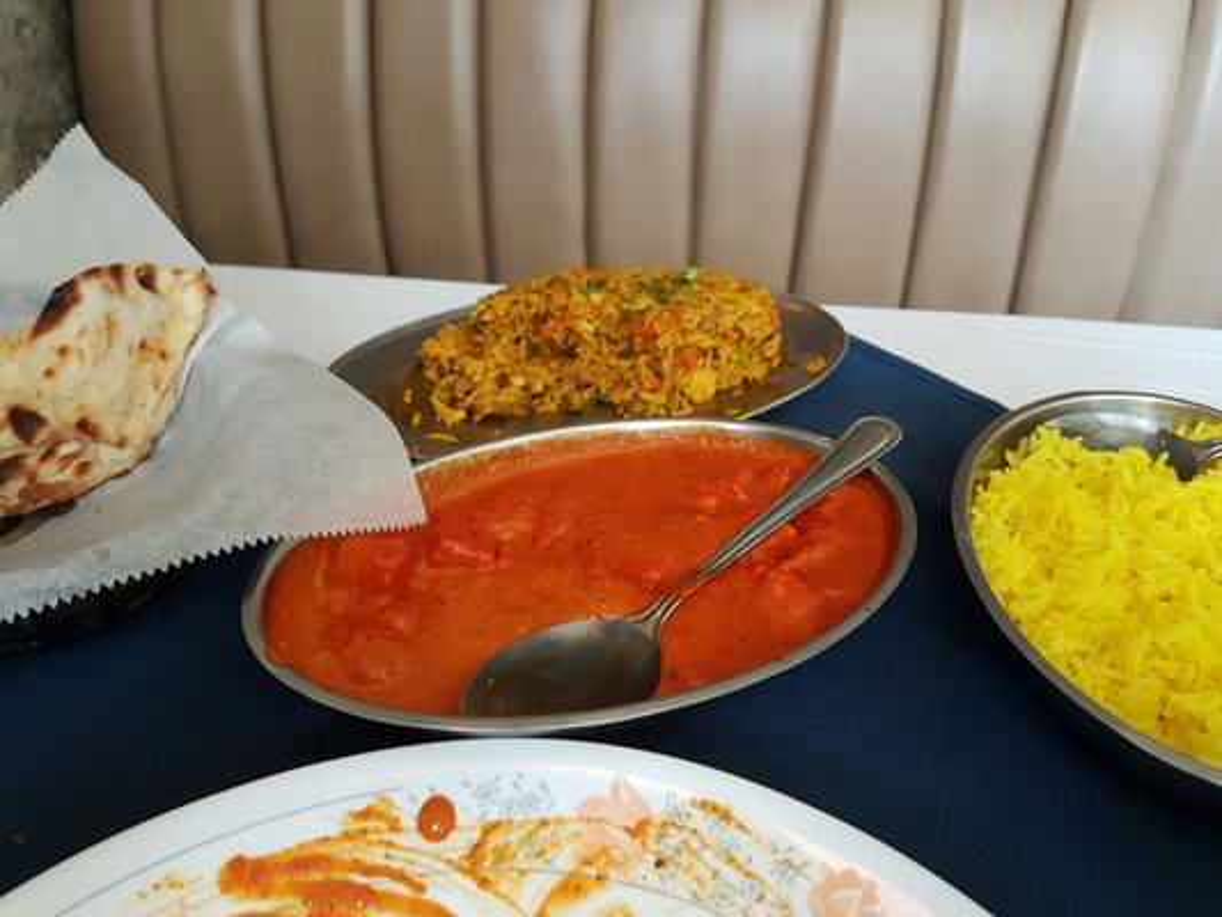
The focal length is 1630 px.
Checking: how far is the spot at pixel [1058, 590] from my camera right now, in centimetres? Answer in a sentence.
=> The spot at pixel [1058, 590] is at a depth of 55 centimetres.
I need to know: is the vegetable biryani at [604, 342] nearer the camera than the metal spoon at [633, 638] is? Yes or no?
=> no
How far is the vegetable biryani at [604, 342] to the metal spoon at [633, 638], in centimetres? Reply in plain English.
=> Straight-line distance, the vegetable biryani at [604, 342] to the metal spoon at [633, 638]: 24 centimetres.
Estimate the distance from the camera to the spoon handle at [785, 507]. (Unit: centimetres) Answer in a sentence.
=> The spoon handle at [785, 507] lies at roughly 57 centimetres from the camera.
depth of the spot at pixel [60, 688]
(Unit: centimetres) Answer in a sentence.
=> The distance between the lens and the spot at pixel [60, 688] is 54 centimetres.
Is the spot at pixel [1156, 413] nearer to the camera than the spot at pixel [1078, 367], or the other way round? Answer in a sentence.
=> From the camera's viewpoint, the closer of the spot at pixel [1078, 367] and the spot at pixel [1156, 413] is the spot at pixel [1156, 413].
